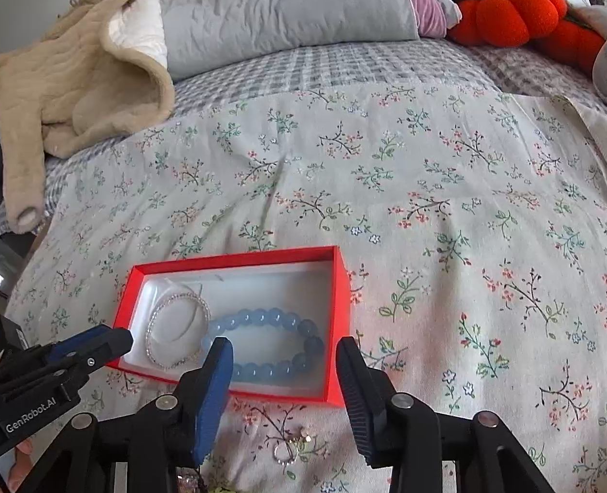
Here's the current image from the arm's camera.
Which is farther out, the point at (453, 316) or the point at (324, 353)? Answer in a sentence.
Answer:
Of the point at (453, 316) and the point at (324, 353), the camera is farther from the point at (453, 316).
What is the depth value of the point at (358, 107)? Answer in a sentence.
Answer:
The camera's distance to the point at (358, 107) comes out to 0.35 m.
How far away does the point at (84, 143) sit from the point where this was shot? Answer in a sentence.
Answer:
The estimated depth of the point at (84, 143) from the camera is 0.57 m.
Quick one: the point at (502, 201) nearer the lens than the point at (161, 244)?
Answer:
yep
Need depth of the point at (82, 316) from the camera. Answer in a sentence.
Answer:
As far as I can tell, the point at (82, 316) is 0.28 m from the camera.
